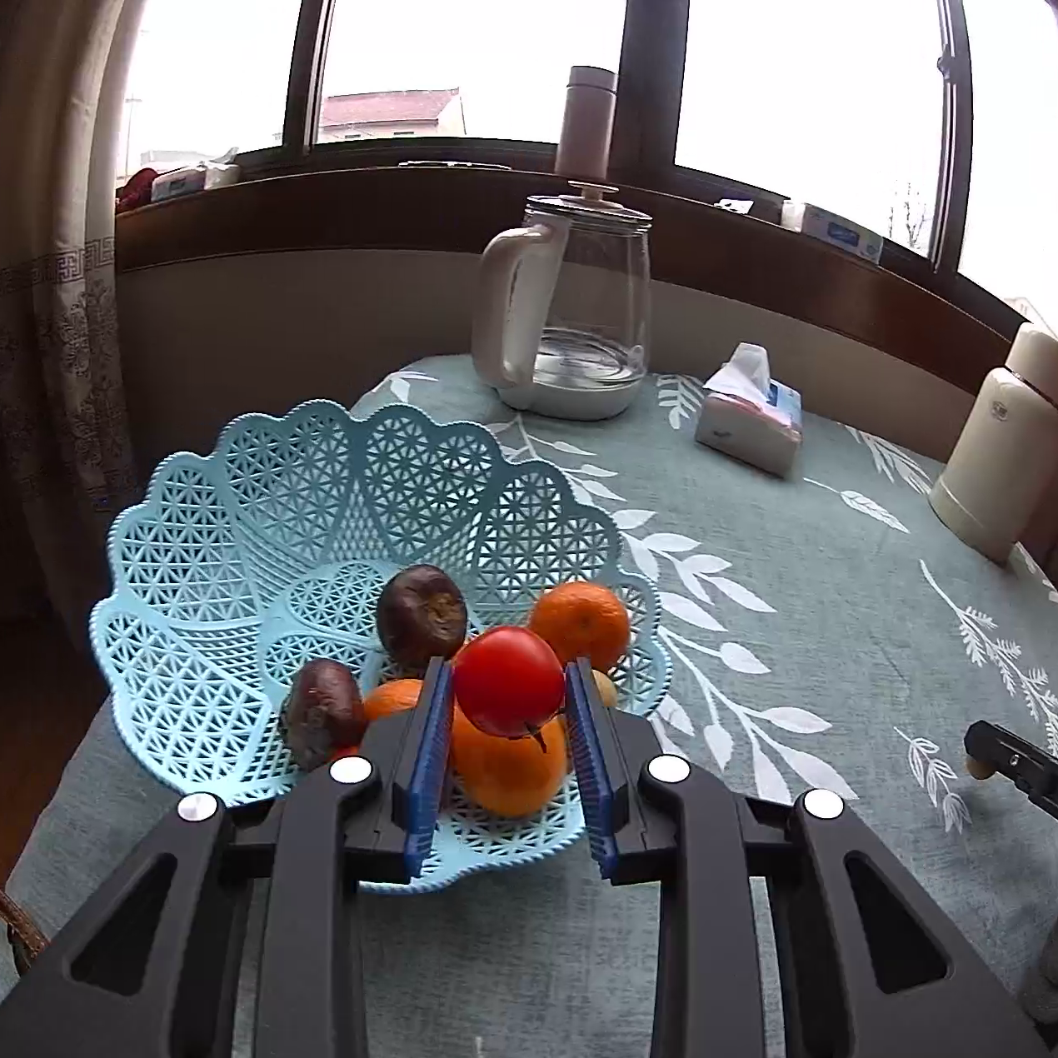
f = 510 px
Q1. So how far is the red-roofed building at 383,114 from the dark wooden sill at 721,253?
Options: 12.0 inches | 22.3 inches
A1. 22.3 inches

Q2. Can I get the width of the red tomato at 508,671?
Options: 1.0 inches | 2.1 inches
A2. 1.0 inches

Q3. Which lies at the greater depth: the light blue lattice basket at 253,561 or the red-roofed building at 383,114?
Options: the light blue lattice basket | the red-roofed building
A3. the red-roofed building

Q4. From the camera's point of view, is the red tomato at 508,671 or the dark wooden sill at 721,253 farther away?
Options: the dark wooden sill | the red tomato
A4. the dark wooden sill

